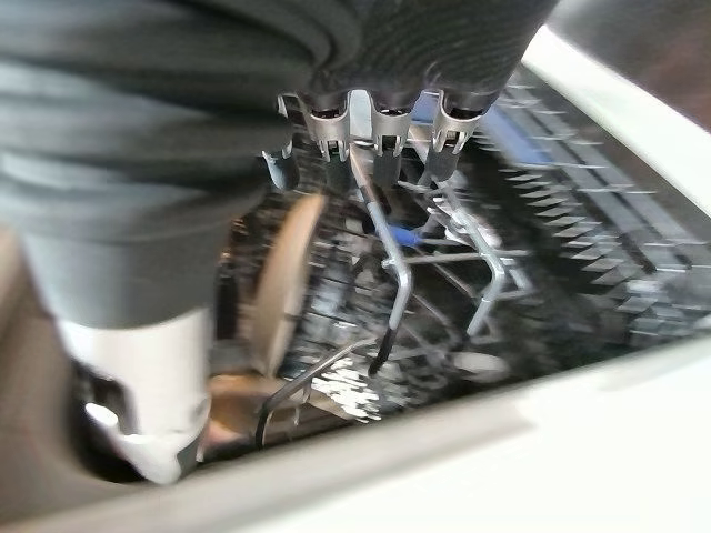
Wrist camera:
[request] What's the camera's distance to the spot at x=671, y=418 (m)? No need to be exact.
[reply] 0.16 meters.
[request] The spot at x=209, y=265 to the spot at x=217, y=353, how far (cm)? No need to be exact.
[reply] 13 centimeters.
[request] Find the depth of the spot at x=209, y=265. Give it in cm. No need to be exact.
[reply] 7 centimeters.
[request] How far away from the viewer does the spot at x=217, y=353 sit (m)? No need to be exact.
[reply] 0.19 meters.
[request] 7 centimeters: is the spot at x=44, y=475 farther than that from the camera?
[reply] Yes.
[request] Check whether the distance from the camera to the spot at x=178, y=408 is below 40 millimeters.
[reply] No.
